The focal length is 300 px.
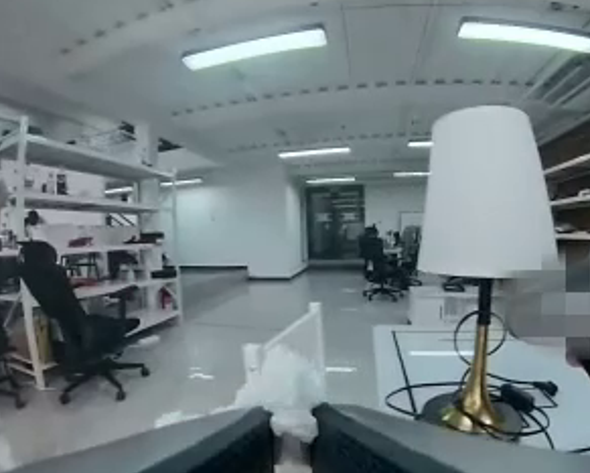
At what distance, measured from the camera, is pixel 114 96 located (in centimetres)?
316.1

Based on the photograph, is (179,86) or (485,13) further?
(179,86)

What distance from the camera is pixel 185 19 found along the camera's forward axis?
2.05 meters

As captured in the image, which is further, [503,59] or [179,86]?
[179,86]

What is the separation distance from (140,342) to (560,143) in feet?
20.02

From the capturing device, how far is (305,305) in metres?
4.55

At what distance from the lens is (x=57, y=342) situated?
5.272 feet

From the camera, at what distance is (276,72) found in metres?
3.22

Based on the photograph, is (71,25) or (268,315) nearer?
(71,25)

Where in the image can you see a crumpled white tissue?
(290, 388)

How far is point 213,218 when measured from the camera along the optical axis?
5.87 m

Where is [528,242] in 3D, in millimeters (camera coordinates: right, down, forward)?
(222, 3, 253)

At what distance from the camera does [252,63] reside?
303.6 centimetres

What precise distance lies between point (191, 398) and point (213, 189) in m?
4.59

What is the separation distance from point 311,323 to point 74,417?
1778mm

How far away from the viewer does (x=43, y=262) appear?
1444 millimetres

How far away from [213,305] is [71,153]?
9.859 ft

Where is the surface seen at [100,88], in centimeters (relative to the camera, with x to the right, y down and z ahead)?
(-217.0, -170.2, 293.9)
